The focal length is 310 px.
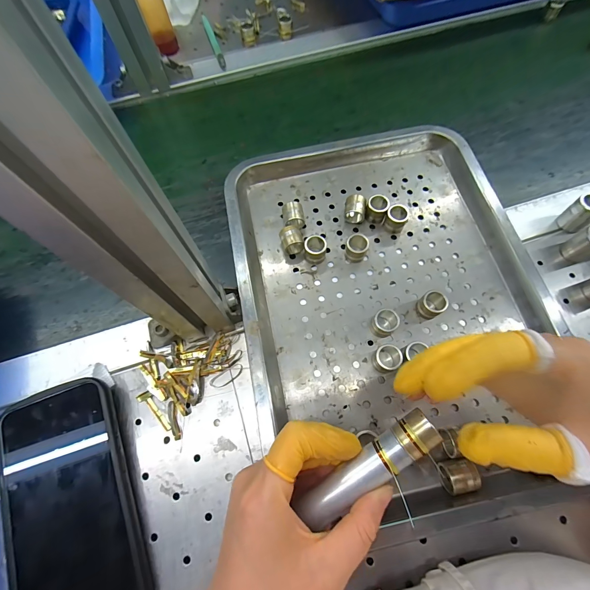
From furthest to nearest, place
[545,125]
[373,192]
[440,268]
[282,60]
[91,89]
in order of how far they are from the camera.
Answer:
[282,60]
[545,125]
[373,192]
[440,268]
[91,89]

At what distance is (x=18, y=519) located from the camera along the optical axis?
0.210m

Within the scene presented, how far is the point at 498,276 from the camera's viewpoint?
278mm

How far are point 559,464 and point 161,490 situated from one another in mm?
244

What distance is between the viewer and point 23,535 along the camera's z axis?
0.677 ft

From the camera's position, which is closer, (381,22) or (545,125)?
(545,125)

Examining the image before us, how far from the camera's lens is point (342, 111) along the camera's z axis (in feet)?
1.234

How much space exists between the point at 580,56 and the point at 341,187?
0.401 meters

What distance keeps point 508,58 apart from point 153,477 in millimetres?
628

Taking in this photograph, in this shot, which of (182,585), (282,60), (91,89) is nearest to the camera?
(91,89)

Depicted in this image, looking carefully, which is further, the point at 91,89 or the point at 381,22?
the point at 381,22

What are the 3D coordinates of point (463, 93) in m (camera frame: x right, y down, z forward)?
(0.211, -0.253, 0.384)

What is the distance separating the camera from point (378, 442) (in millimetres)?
170

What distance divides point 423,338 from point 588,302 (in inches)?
6.11

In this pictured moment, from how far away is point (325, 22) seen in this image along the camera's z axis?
0.441 metres

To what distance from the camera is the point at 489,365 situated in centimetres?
14.3

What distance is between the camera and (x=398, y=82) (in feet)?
1.291

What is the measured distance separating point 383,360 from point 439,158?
22.8 cm

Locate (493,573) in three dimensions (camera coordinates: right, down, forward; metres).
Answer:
(0.113, 0.158, 0.174)

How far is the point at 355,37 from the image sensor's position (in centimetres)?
43.5

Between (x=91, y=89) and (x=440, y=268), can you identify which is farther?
(x=440, y=268)

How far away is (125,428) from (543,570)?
0.284 metres

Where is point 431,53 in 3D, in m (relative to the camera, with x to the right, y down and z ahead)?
(0.186, -0.329, 0.417)
